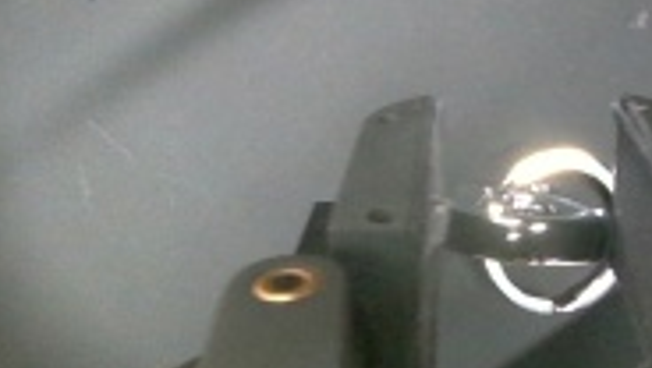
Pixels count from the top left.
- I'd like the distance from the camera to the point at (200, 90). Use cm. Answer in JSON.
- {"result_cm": 14.4}
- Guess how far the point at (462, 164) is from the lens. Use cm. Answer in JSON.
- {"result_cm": 14.3}
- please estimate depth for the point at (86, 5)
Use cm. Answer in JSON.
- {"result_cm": 14.4}
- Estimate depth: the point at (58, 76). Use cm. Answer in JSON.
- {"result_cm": 14.4}
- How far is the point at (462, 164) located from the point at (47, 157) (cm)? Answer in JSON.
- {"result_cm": 7.4}
